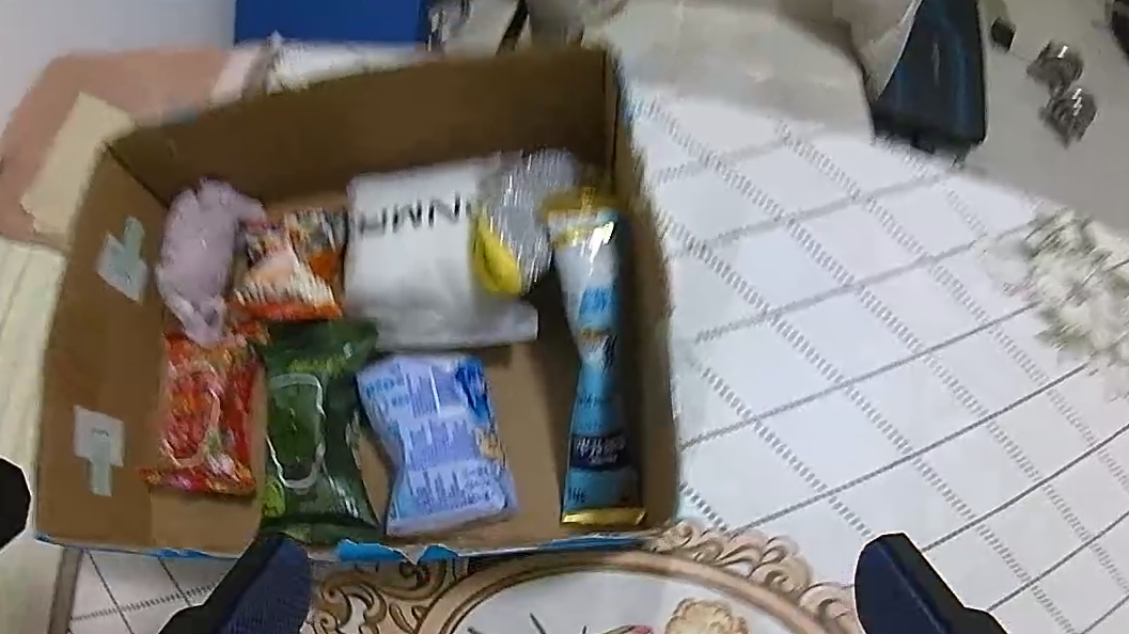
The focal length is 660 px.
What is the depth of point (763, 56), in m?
0.83
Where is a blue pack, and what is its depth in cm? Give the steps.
Position in the image: (437, 443)
Edges: (419, 355), (454, 529)
Span in pixels = sqrt((454 - 419)^2 + (529 - 355)^2) = 177 px
Physical span ≈ 9.5 cm
Distance = focal length * physical span / span in pixels = 660 * 9.5 / 177 = 35.4 cm
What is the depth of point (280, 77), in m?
0.47
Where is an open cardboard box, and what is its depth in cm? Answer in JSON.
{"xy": [84, 374], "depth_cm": 31.8}
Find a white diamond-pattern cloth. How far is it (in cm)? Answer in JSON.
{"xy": [853, 310], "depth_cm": 39.3}
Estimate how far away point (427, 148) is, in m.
0.40
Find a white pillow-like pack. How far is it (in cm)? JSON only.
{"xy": [416, 256], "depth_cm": 34.1}
